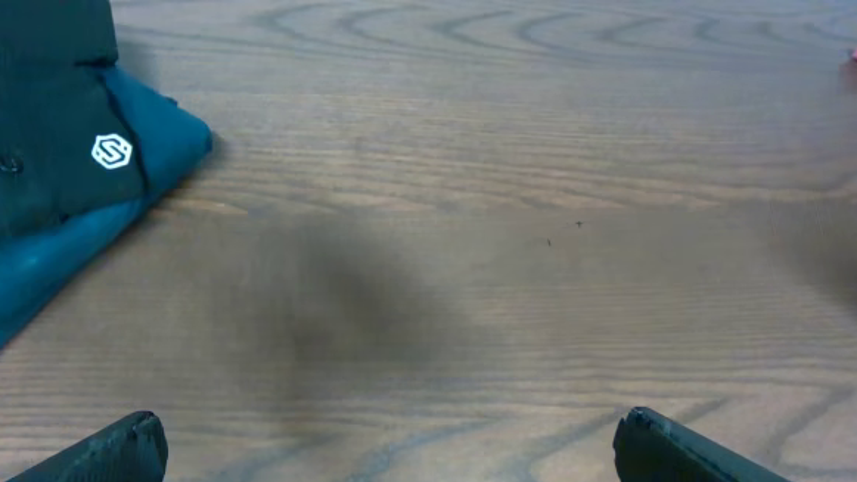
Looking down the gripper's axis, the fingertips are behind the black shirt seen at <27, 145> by 219 mm.
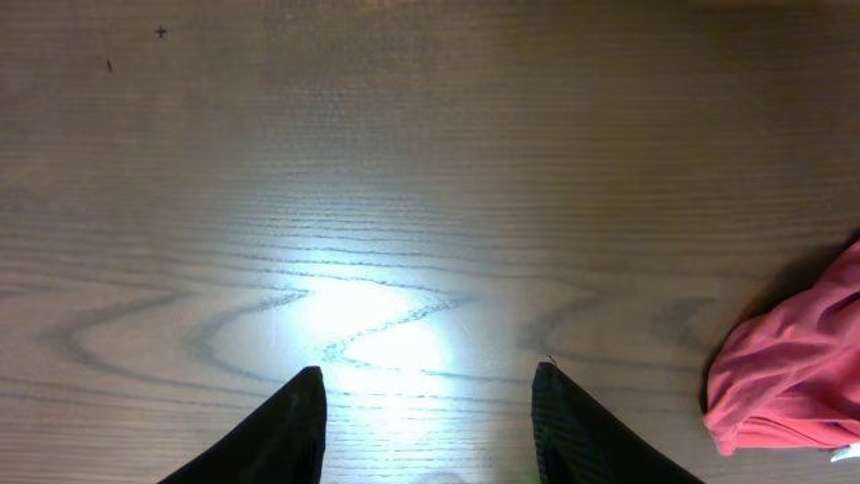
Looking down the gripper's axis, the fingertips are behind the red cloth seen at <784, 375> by 150 mm.
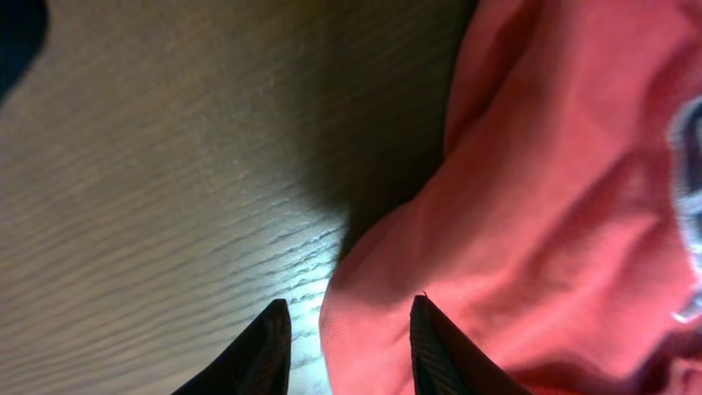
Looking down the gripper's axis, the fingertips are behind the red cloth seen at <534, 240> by 25 mm.
